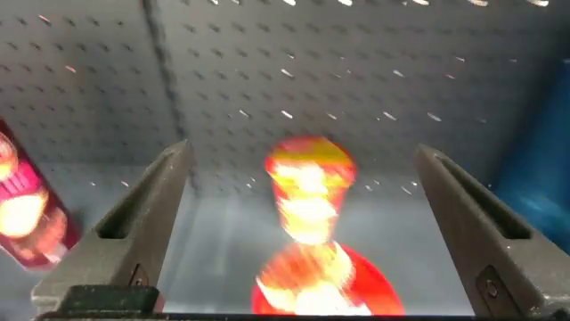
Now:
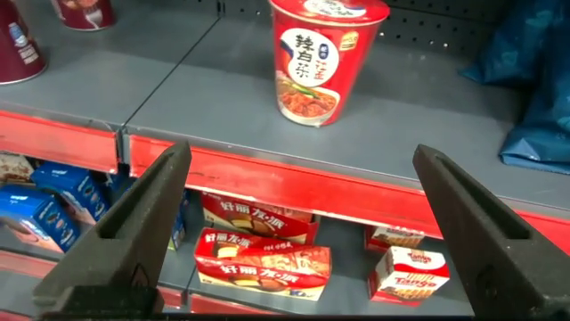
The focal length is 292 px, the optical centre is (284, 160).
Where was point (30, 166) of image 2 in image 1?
out of view
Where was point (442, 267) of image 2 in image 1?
out of view
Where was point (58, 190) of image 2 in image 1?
out of view
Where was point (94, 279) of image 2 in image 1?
on the gripper
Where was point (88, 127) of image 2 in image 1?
out of view
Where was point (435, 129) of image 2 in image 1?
out of view
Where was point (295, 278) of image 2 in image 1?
out of view
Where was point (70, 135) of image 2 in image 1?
out of view
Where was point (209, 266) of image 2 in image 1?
out of view
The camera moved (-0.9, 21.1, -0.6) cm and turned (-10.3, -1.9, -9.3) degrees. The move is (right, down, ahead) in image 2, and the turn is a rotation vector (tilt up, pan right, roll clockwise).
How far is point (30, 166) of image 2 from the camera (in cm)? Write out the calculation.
Match in image 1: out of view, so can't triangulate
Depth by eye ~ 63.1 cm
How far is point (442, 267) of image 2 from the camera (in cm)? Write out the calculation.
Match in image 1: out of view, so can't triangulate
Depth by eye ~ 53.5 cm
